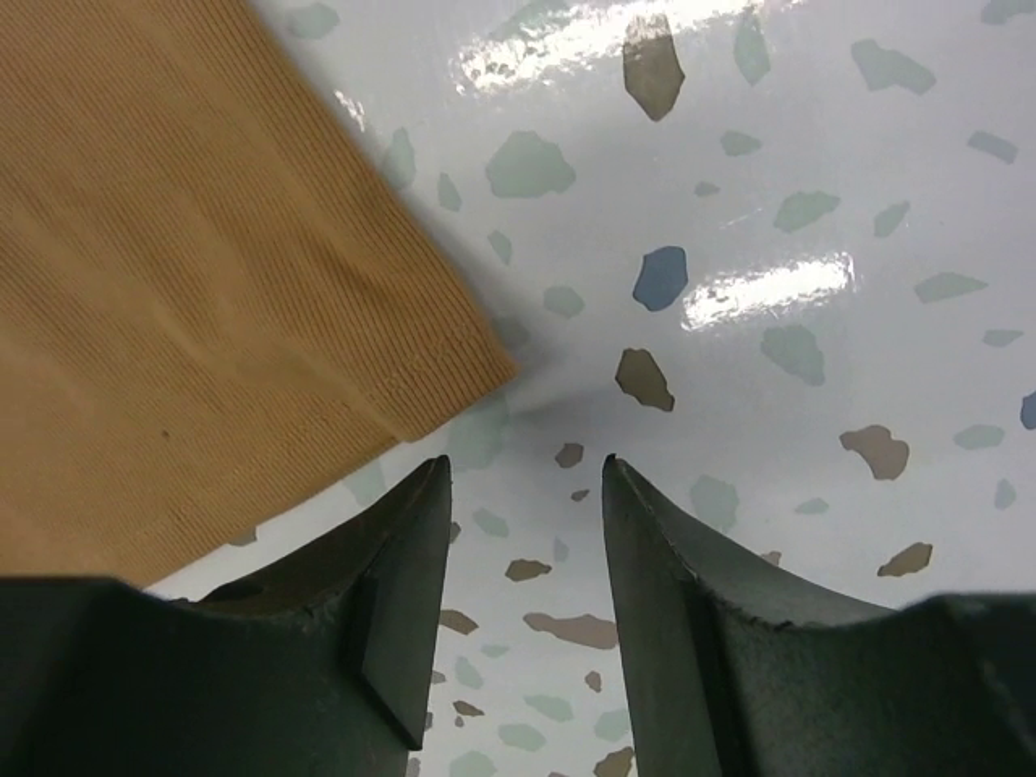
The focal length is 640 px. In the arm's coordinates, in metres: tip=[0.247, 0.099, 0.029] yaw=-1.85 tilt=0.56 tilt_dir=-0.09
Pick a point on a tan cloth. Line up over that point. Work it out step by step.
Tan cloth: pixel (232, 319)
Where the gripper would land: (535, 439)
Offset right in the image ≈ -0.077 m
Offset up in the image ≈ 0.032 m
Image right, in the arm's axes = (cos(yaw), sin(yaw)) = (cos(-1.85), sin(-1.85)) = (-0.276, -0.961)
Image up, in the arm's axes = (-sin(yaw), cos(yaw)) = (0.961, -0.276)
Move = offset right × image right + offset up × image up = -0.077 × (-0.276, -0.961) + 0.032 × (0.961, -0.276) = (0.052, 0.065) m
Goal = tip + move = (0.247, 0.099) + (0.052, 0.065) = (0.299, 0.164) m
Distance to move = √(0.052² + 0.065²) = 0.083 m
Lined up already (within 0.02 m)? 0.083 ≥ 0.02, so no
